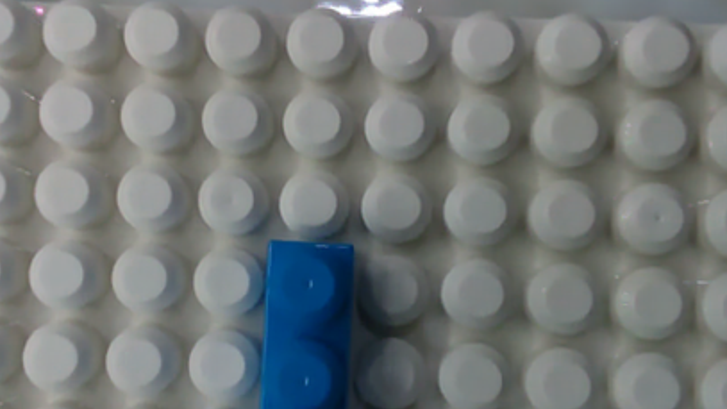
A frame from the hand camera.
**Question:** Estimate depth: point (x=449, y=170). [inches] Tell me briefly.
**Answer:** About 12.4 inches from the camera.

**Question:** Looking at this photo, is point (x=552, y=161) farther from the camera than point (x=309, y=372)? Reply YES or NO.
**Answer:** YES

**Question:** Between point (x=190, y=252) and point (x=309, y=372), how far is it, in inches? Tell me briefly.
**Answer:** Close to 3.1 inches.

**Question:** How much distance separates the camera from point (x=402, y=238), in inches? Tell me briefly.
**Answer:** 12.1 inches, roughly.

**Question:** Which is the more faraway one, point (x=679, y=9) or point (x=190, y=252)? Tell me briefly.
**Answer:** Point (x=679, y=9) is further.

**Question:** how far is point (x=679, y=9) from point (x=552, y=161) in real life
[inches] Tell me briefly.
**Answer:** Approximately 4.1 inches.

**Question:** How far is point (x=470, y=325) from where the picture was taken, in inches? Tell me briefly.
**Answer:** Approximately 11.9 inches.

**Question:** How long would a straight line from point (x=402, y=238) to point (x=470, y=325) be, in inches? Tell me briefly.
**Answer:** That's roughly 1.6 inches.

